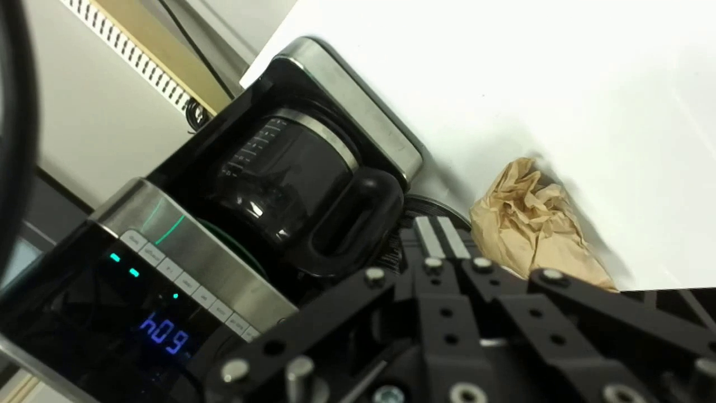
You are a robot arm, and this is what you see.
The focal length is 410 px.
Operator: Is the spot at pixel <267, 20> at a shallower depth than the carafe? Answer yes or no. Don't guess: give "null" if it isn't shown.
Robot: No
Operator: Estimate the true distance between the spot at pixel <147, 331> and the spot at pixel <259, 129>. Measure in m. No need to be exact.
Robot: 0.21
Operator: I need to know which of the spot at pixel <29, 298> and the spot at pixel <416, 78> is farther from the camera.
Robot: spot at pixel <416, 78>
